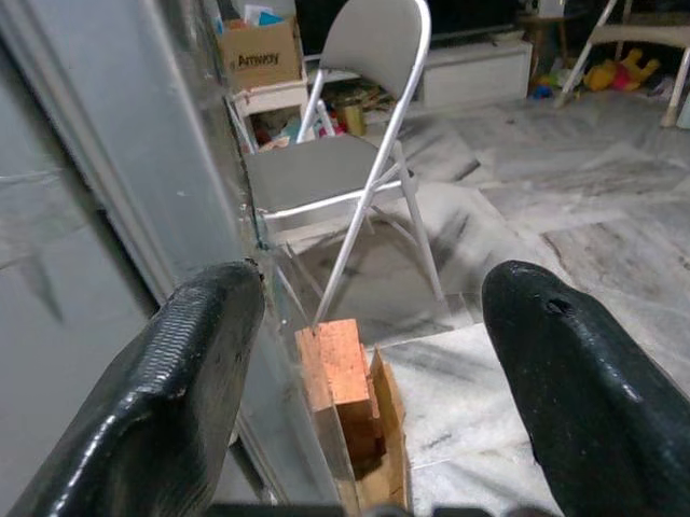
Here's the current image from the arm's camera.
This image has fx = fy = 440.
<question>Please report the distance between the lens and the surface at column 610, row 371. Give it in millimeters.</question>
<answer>62mm</answer>
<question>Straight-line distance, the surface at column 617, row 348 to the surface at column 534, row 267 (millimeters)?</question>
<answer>32mm</answer>
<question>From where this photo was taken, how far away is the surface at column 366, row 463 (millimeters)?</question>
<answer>855mm</answer>
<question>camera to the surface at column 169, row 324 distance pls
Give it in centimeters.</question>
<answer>6.7cm</answer>
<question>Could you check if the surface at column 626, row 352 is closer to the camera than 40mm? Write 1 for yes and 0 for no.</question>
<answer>0</answer>
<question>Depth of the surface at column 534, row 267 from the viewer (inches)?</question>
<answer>3.7in</answer>
